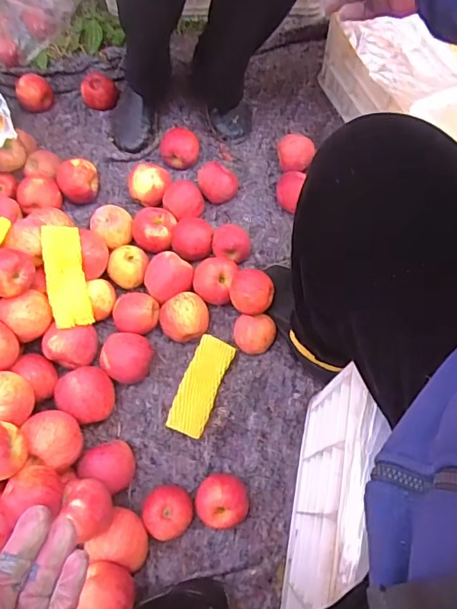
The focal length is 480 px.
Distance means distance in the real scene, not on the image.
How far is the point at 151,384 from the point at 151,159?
434 mm

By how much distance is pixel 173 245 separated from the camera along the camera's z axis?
31.42 inches

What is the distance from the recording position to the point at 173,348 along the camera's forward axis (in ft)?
2.584

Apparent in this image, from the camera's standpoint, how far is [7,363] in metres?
0.673

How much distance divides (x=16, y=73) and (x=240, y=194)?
54.8 centimetres

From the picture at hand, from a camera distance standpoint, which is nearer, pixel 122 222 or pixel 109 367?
pixel 109 367

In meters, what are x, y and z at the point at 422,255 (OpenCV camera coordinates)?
(0.160, -0.041, 0.393)

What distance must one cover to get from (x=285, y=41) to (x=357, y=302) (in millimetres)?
802

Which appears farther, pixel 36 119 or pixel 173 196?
pixel 36 119

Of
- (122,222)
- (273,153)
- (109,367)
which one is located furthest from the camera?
(273,153)

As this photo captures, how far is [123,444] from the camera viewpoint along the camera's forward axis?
718mm

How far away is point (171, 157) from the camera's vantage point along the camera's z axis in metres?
0.881

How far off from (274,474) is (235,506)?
0.305ft

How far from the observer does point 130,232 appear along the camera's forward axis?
2.709ft

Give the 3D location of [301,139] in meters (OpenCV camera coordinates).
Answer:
(0.132, -0.297, 0.853)

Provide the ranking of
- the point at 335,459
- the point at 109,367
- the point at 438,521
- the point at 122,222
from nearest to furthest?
the point at 438,521 → the point at 335,459 → the point at 109,367 → the point at 122,222

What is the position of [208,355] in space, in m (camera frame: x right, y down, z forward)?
(-0.032, 0.080, 0.749)

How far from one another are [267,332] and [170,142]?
1.325 ft

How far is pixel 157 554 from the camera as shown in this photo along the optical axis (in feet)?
2.271

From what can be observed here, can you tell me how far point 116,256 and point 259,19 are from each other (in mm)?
462

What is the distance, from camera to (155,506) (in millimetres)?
674

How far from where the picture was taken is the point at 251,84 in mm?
989
